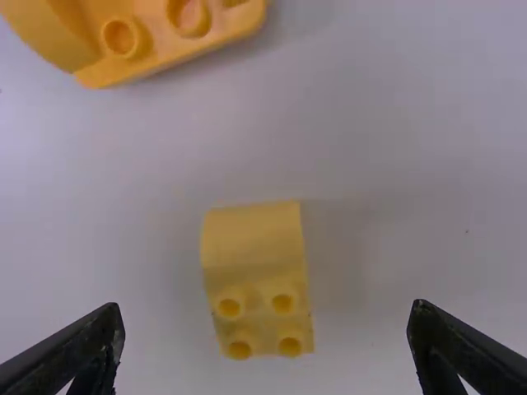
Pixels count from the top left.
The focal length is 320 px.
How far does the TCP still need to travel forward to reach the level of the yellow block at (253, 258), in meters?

0.009 meters

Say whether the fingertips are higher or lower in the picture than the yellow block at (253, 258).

lower

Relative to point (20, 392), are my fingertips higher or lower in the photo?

higher

